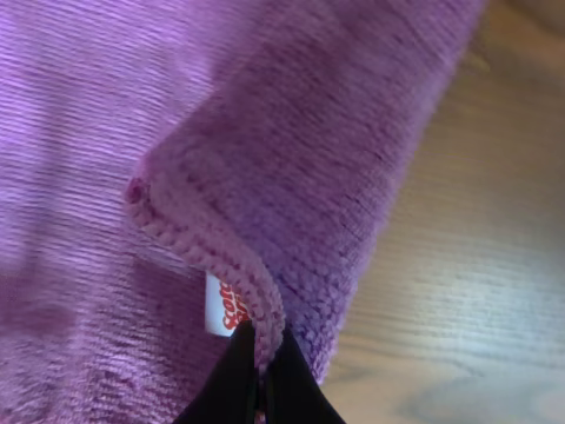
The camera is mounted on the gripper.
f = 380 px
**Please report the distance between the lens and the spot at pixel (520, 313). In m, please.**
0.248 metres

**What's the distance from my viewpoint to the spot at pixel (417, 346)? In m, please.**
0.241 metres

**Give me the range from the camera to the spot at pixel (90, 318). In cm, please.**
16.3 centimetres

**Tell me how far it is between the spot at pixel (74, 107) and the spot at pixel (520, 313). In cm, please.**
27.2 centimetres

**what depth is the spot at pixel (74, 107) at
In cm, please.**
13.2 centimetres

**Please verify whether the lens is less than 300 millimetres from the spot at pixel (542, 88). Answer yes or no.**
yes

